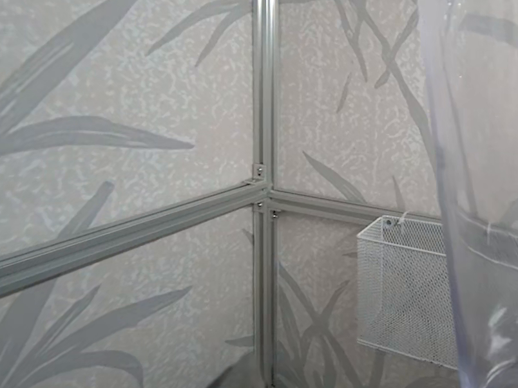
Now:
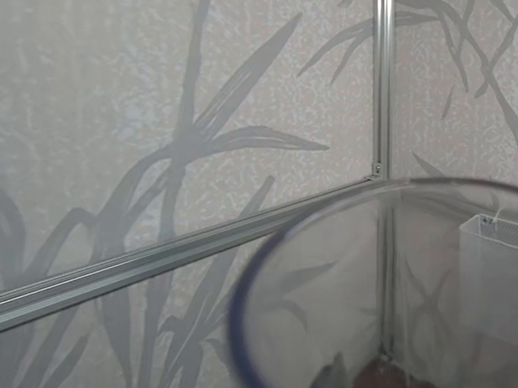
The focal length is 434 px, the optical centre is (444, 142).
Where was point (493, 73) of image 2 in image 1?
[395, 60]
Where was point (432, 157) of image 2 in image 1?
[326, 156]
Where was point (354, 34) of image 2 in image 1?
[226, 8]
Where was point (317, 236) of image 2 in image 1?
moved
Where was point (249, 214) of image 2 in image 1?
[73, 234]
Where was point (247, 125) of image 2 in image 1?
[69, 114]
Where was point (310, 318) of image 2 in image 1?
moved
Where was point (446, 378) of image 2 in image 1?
moved
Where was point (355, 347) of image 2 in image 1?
moved
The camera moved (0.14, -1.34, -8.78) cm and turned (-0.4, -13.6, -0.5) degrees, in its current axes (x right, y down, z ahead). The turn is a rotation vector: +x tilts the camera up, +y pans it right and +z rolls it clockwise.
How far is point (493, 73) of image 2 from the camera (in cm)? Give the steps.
Match in image 1: (395, 60)
Lens distortion: small
Corrected for the turn = (395, 60) rotated by (0.4, 13.6, 0.5) degrees = (499, 57)
Disparity in y = 57 - 73 = -16 px
Pixels from centre = 57 - 142 = -85 px
Depth = (focal length * move down - pixels from centre * move ahead) / disparity = (434 * (-1.34) - (-85) * (-8.78)) / (-16) = (-581.56 - 746.3) / (-16) = -1327.86 / (-16) = 83.0 cm
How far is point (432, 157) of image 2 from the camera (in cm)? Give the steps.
Match in image 1: (326, 156)
Lens distortion: small
Corrected for the turn = (326, 156) rotated by (0.4, 13.6, 0.5) degrees = (432, 152)
Disparity in y = 152 - 157 = -5 px, too small to triangulate
Depth: about 94.0 cm
